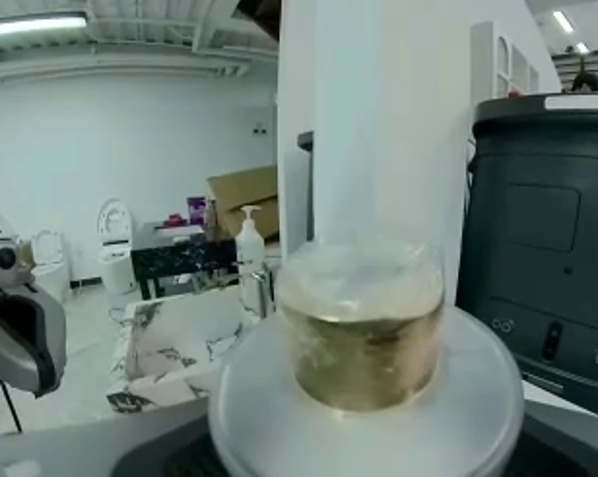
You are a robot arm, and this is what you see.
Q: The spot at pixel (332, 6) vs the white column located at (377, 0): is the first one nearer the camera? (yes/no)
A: No.
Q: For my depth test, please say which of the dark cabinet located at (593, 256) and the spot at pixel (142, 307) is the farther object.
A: The spot at pixel (142, 307).
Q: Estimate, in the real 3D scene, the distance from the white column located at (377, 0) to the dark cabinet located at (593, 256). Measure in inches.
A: ~22.8 inches.
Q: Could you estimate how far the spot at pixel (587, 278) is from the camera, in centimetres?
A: ~36.2 centimetres.
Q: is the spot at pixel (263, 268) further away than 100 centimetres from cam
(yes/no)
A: No.
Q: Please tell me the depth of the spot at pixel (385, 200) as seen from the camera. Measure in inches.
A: ~17.9 inches.
